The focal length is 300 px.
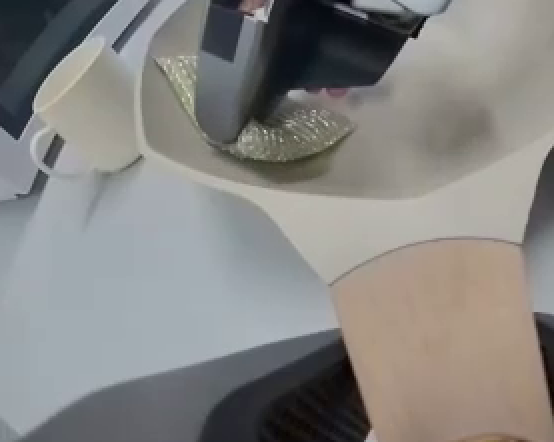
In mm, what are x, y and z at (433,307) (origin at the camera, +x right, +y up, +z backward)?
(43, -27, -81)

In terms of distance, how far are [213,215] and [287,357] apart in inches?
5.89

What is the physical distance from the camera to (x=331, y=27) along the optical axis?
13.7 centimetres

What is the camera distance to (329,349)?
0.10 metres

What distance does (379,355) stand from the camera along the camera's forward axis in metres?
0.08

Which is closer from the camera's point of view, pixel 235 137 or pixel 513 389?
pixel 513 389

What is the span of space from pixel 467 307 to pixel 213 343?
0.16 meters

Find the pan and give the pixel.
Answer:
[473, 73]

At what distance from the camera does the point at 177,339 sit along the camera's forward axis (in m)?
0.20

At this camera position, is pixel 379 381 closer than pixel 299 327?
Yes

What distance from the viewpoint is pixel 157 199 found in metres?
0.26

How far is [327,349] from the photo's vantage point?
9.6cm

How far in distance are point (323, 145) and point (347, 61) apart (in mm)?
64

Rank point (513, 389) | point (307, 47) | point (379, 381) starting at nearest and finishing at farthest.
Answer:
point (513, 389) < point (379, 381) < point (307, 47)

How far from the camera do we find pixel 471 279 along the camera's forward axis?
79 millimetres

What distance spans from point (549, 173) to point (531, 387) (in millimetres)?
152

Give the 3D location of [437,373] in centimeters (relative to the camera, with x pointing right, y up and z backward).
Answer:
(4.0, -4.4, -7.3)

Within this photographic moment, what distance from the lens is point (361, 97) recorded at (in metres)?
0.22
